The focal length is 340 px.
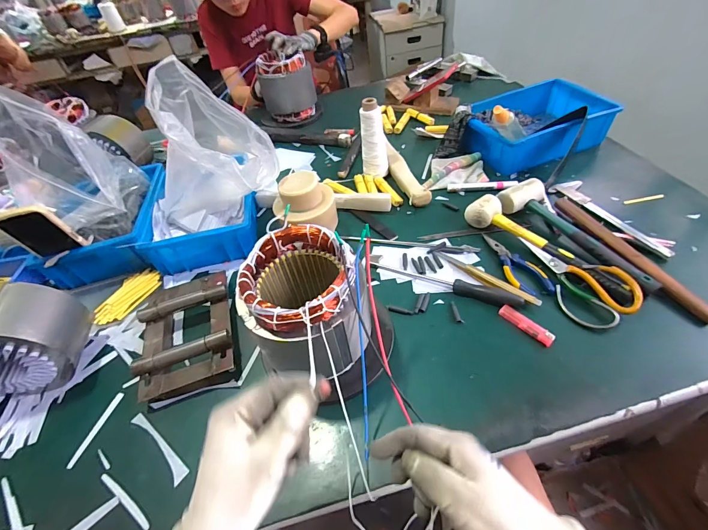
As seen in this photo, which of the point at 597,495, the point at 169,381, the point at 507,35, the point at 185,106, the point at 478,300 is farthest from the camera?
the point at 507,35

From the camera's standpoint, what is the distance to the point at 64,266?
0.611 metres

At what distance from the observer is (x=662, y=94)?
1.061 metres

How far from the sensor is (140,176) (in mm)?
725

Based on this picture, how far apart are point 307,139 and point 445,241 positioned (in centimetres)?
55.4

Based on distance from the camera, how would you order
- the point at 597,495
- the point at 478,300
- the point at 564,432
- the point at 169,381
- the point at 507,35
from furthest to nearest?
the point at 507,35
the point at 597,495
the point at 478,300
the point at 169,381
the point at 564,432

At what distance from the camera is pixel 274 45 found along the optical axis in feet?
3.226

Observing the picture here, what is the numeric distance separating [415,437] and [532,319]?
12.53 inches

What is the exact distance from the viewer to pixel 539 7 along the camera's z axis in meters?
1.652

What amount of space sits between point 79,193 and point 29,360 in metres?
0.301

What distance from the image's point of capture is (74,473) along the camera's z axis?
428 mm

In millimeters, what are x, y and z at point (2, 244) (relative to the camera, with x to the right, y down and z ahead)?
(-691, -41, 662)

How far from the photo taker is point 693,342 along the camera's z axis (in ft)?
1.534

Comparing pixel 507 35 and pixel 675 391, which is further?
pixel 507 35

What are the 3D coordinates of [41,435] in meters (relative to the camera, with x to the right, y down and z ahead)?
(-0.435, 0.237, 0.468)

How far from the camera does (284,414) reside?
25.1cm

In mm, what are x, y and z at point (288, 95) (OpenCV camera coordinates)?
(-192, -501, 996)

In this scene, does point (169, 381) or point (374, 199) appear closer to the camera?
point (169, 381)

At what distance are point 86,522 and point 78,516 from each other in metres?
0.014

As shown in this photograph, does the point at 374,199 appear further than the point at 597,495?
No

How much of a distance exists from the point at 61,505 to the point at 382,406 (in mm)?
406

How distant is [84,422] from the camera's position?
1.539 ft

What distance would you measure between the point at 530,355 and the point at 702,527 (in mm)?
820
